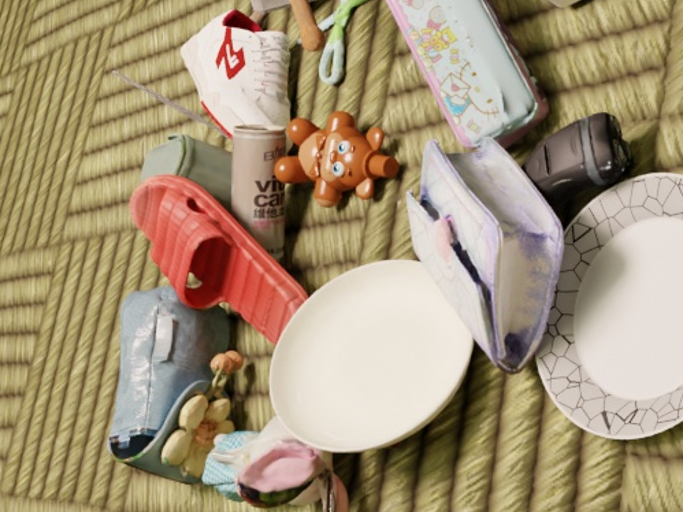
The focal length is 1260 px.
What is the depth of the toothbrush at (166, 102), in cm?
135.3
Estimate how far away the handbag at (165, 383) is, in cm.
123.7
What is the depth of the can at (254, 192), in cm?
125.1
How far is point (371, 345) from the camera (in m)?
1.01
